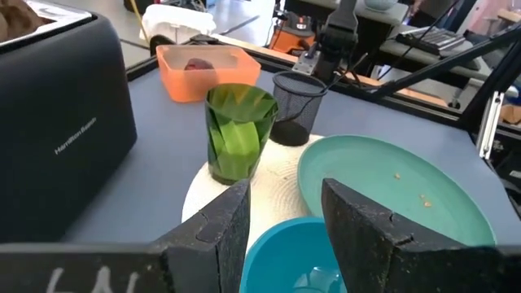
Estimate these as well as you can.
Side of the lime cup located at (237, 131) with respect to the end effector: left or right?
left
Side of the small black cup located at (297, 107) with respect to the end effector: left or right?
right
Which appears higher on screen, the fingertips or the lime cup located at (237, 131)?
the lime cup located at (237, 131)
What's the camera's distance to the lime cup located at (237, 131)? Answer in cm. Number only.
29.6
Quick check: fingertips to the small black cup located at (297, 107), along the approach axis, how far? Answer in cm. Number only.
31.5
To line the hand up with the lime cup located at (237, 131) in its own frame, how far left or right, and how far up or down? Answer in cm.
left: 3.9, down: 2.7
